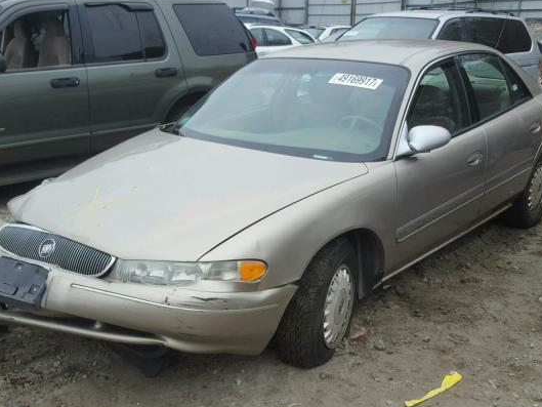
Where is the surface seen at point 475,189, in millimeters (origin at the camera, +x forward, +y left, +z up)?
(4490, -1361, 95)

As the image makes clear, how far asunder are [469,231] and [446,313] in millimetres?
803

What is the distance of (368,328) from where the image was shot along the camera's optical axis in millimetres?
3908

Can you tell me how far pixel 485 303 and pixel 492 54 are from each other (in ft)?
6.54

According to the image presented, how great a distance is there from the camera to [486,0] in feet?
103

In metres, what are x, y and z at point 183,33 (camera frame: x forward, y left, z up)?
(6.98, 0.90, 1.76)

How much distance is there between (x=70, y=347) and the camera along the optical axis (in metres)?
3.55

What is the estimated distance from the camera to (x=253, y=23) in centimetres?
1723

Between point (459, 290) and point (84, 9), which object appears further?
point (84, 9)

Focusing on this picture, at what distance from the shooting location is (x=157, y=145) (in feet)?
13.2

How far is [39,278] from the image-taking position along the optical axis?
2.96 meters

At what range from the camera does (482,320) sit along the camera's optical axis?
4073mm

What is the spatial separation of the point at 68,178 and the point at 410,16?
691cm

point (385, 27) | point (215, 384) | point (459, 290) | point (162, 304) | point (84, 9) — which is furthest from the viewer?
point (385, 27)

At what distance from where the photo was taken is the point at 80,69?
20.3 feet

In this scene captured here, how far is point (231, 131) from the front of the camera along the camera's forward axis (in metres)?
4.09

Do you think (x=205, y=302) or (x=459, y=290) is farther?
(x=459, y=290)

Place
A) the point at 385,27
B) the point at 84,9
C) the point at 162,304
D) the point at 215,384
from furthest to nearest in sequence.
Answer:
the point at 385,27 > the point at 84,9 > the point at 215,384 > the point at 162,304

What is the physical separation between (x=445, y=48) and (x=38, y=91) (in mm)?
3469

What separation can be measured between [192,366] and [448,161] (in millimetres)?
1979

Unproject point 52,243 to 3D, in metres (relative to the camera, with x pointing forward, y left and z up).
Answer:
(3.07, 1.00, -0.18)

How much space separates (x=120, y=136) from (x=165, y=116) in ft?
1.75

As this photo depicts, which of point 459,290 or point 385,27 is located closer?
point 459,290
